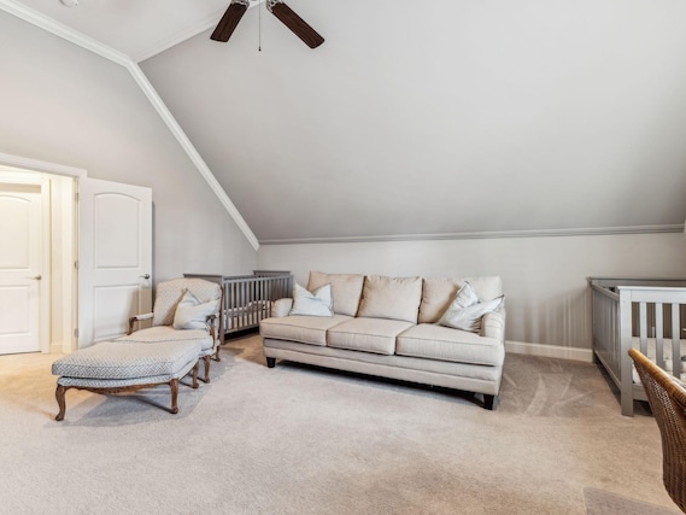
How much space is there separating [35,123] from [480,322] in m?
4.66

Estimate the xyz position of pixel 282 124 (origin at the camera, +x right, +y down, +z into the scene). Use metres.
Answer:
(-0.68, -1.49, 3.81)

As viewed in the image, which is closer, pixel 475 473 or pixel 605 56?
pixel 475 473

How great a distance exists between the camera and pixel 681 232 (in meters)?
3.32

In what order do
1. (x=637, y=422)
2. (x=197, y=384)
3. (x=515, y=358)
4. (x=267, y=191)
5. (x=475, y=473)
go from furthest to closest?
(x=267, y=191) > (x=515, y=358) > (x=197, y=384) > (x=637, y=422) > (x=475, y=473)

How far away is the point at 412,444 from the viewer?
2.06 metres

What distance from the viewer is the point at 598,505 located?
1.52m

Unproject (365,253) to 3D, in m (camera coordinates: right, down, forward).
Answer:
(0.34, -0.05, 4.92)

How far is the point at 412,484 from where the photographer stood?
66.9 inches

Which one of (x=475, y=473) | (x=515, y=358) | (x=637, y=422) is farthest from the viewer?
(x=515, y=358)

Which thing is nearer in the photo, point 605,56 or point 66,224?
point 605,56

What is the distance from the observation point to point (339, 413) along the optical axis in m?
2.50

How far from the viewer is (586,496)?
5.20 ft

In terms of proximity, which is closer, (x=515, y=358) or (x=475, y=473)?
(x=475, y=473)

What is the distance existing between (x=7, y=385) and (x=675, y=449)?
14.8 ft

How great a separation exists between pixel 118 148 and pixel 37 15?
1311mm

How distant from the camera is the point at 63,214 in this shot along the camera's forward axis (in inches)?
161

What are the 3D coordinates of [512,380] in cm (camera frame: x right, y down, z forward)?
(157, 113, 309)

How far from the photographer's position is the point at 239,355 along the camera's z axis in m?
3.98

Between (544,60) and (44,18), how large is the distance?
456 centimetres

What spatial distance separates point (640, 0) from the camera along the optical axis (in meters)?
2.12

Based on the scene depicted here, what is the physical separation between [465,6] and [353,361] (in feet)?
9.70

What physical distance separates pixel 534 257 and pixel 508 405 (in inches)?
78.5
